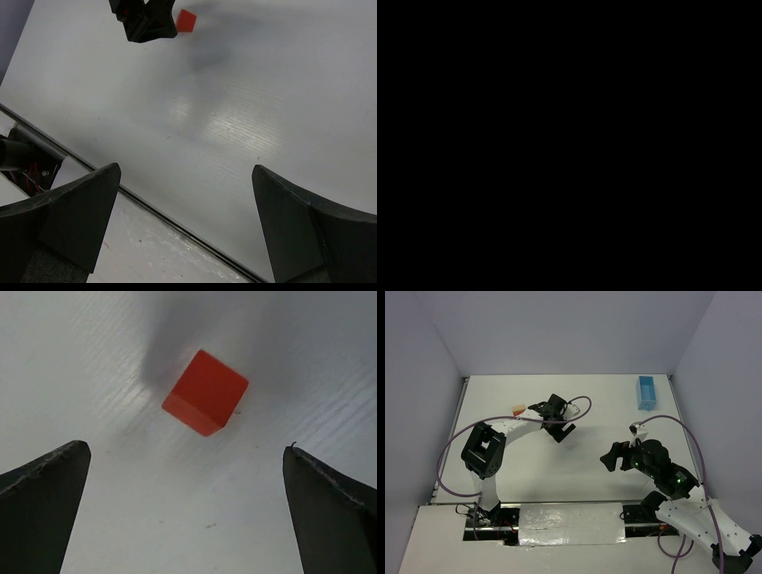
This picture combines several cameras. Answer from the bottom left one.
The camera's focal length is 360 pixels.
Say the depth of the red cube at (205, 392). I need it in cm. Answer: roughly 17.1 centimeters
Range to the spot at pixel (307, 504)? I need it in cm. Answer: roughly 11.7 centimeters
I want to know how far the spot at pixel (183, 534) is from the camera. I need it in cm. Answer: roughly 22.6 centimeters
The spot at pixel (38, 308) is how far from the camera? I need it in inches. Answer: roughly 7.0 inches
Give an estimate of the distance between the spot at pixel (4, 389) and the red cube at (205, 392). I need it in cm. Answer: roughly 11.5 centimeters
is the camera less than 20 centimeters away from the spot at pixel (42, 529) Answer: yes
